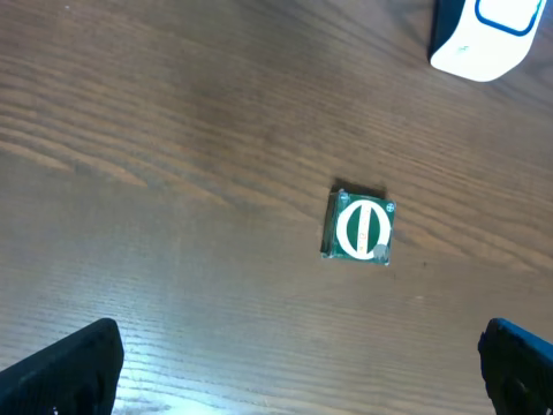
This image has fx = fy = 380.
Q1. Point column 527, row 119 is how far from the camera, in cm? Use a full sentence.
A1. Looking through the camera, point column 527, row 119 is about 43.7 cm away.

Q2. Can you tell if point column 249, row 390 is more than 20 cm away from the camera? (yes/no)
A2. yes

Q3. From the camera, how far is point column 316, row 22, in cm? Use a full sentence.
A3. In camera coordinates, point column 316, row 22 has a depth of 38.2 cm.

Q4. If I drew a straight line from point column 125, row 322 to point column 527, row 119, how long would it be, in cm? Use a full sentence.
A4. Between point column 125, row 322 and point column 527, row 119, the distance is 49.5 cm.

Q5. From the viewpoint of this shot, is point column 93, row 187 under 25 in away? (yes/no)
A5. yes

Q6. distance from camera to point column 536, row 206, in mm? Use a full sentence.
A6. In camera coordinates, point column 536, row 206 has a depth of 433 mm.

